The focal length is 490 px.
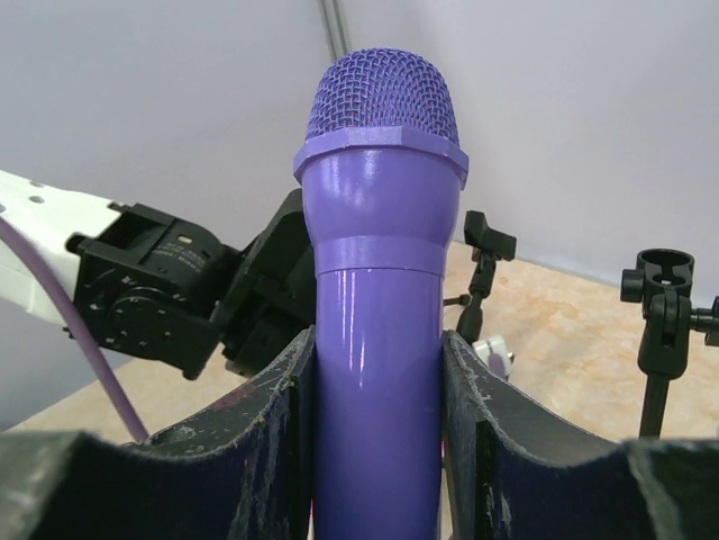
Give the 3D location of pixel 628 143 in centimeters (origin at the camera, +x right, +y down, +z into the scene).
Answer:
(33.6, -15.8, 58.1)

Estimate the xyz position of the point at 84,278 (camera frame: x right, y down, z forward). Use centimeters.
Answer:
(-13.7, 0.4, 25.3)

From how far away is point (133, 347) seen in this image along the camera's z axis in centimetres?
26.8

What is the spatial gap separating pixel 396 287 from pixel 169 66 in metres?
0.74

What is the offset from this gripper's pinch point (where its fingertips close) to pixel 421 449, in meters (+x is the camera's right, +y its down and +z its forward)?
(0.008, 0.022, -0.031)

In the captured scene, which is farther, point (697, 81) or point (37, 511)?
point (697, 81)

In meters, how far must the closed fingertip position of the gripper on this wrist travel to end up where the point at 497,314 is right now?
0.54

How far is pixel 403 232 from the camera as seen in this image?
12.1 centimetres

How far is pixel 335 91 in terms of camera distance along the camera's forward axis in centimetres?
13.3

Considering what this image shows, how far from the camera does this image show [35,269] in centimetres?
25.0

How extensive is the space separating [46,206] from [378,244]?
0.23 metres

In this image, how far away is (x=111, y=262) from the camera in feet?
0.82

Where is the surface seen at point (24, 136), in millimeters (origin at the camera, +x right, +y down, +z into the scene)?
(-424, -169, 645)

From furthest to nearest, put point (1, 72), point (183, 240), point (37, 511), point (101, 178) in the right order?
point (101, 178), point (1, 72), point (183, 240), point (37, 511)

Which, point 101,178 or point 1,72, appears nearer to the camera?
point 1,72

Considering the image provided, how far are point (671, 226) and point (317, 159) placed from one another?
610 millimetres

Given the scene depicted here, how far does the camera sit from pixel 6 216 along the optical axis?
25.3 centimetres

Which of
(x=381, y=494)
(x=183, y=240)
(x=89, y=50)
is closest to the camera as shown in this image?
(x=381, y=494)

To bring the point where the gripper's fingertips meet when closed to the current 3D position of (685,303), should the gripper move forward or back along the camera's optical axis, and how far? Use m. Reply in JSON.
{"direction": "forward", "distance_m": 0.055}

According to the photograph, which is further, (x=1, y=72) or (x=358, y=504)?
(x=1, y=72)

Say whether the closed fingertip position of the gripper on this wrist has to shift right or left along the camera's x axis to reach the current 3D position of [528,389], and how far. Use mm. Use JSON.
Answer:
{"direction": "right", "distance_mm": 182}

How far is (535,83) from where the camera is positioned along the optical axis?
64.1 cm

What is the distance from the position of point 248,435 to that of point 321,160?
0.07 meters

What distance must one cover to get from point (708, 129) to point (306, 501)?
1.956 feet

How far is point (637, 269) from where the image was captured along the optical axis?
25.2 cm

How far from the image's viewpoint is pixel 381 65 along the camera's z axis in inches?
5.15
